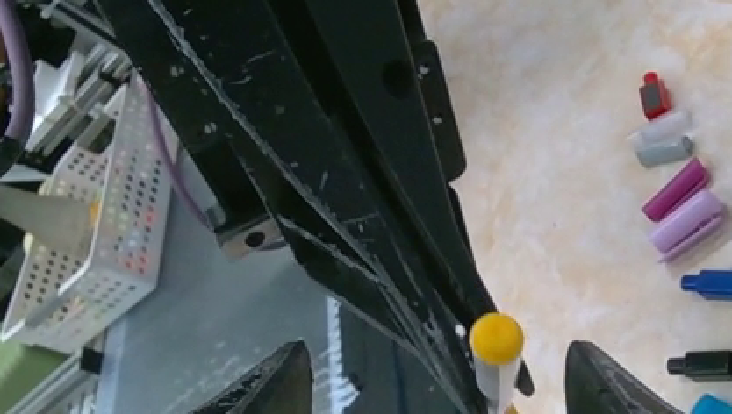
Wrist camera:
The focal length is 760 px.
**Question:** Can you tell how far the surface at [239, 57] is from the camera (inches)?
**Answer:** 6.6 in.

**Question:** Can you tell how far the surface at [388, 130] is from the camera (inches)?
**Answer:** 7.0 in.

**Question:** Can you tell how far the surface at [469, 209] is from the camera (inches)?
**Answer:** 21.5 in.

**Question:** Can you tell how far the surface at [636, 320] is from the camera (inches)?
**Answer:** 15.7 in.

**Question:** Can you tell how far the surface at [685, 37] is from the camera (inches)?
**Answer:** 18.2 in.

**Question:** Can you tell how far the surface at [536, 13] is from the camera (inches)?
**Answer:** 23.3 in.

